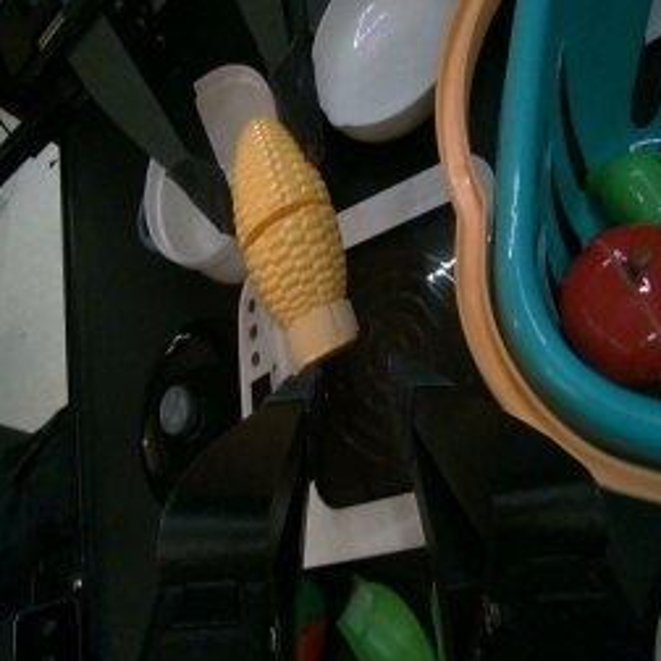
The corn at [292, 237] sits 6 inches from the camera.
Of the surface at [481, 428] and the surface at [66, 628], the one in front from the camera's view is the surface at [481, 428].
As for the surface at [216, 622] and the surface at [263, 148], the farther away is the surface at [263, 148].
Of the two, the surface at [423, 389] and the surface at [242, 565], the farther is the surface at [423, 389].
Relative to the camera, the surface at [641, 578] sits at a depth of 8 inches.
The actual distance between the corn at [292, 237] and the surface at [242, 565] is close to 4 inches.
